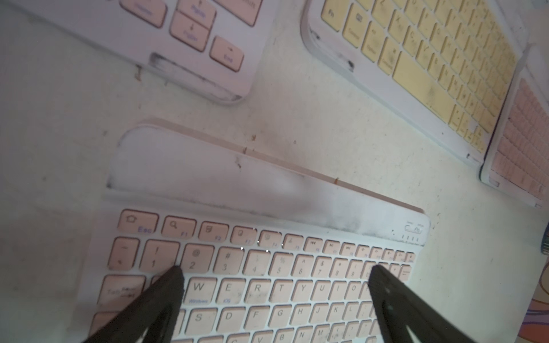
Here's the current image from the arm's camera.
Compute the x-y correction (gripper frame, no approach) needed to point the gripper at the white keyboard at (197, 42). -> 0.034m left; 0.096m up.
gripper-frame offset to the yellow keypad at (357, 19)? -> 0.049m right; 0.111m up; 0.077m forward.
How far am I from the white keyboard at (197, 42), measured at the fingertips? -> 0.108m.
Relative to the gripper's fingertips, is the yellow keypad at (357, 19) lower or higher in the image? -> Higher.
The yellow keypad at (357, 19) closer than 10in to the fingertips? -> Yep.
